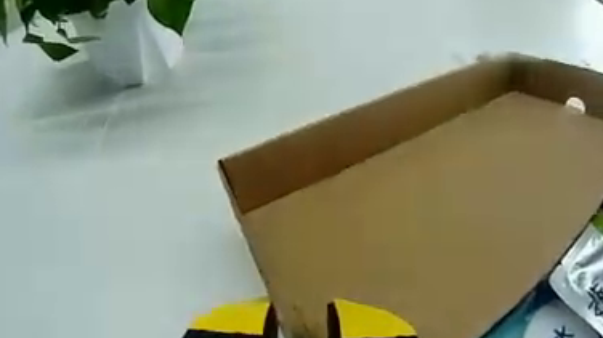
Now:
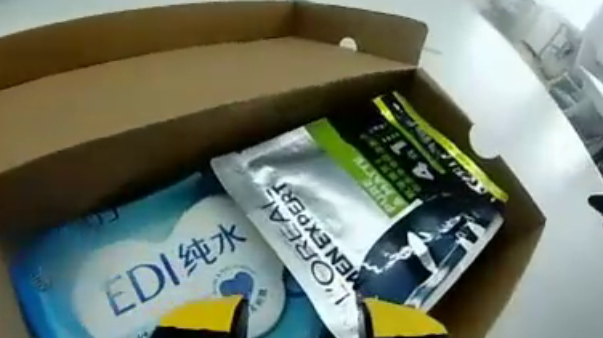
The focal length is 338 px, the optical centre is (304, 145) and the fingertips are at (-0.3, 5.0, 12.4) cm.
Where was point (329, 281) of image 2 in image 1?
out of view
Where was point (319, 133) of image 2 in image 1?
out of view
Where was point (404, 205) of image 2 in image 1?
out of view
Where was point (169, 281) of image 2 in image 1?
out of view
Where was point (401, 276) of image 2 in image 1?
out of view
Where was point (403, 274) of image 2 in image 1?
out of view
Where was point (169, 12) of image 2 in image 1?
[410, 95]
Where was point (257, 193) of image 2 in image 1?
[582, 295]
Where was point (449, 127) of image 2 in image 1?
out of view
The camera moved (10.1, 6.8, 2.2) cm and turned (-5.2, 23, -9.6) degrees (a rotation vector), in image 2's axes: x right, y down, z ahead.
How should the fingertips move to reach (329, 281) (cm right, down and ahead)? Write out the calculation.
In image 1: out of view, so can't triangulate
Depth by eye ≈ 13.9 cm
Right of the camera ≈ 1.1 cm
Down from the camera ≈ 6.0 cm
From the fingertips = (right, down, depth) - fingertips = (1.1, 6.0, 13.9) - (-0.3, 5.0, 12.4) = (1.4, 1.0, 1.5) cm
Between the fingers? maybe
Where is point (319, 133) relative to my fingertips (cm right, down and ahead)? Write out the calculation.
In image 1: out of view, so can't triangulate
Depth by eye ≈ 19.9 cm
Right of the camera = (x - centre x) × depth / focal length = (319 - 304) × 19.9 / 338 = 0.9 cm
Down from the camera = (y - centre y) × depth / focal length = (133 - 145) × 19.9 / 338 = -0.7 cm
From the fingertips = (right, down, depth) - fingertips = (0.9, -0.7, 19.9) - (-0.3, 5.0, 12.4) = (1.2, -5.7, 7.5) cm
Between the fingers? no
